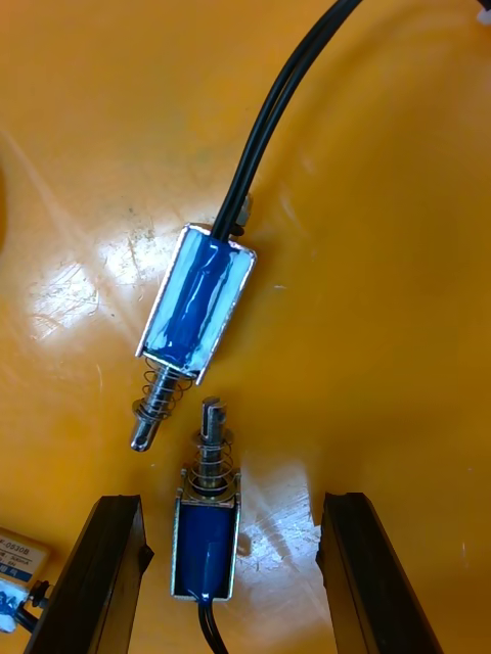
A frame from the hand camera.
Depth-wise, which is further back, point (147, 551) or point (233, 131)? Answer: point (147, 551)
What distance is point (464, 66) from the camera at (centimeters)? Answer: 7.9 cm
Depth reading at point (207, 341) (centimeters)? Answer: 8.2 cm
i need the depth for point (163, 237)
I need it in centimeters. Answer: 9.1 cm
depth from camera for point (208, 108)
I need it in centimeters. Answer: 8.4 cm
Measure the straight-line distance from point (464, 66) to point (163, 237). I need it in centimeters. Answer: 7.1 cm
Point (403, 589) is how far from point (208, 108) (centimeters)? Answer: 10.1 cm
